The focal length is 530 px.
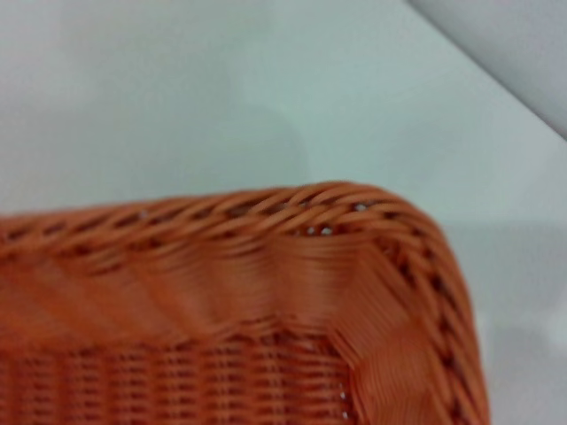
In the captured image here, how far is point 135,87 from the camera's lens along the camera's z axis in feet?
1.054

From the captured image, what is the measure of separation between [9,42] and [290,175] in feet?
0.607

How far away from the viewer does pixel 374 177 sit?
324 millimetres

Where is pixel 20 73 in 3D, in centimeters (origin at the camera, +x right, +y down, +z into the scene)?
(-15.8, -8.2, 31.9)

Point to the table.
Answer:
(176, 89)

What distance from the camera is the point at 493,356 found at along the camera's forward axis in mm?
305

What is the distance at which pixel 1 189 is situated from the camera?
0.300 metres

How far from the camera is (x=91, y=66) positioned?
0.322 metres

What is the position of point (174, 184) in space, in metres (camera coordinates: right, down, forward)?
(-0.066, -0.017, 0.308)

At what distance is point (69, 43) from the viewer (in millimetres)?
324

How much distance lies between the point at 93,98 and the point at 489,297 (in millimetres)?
259

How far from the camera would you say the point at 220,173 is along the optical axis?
1.023 feet

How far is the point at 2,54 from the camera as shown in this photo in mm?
321
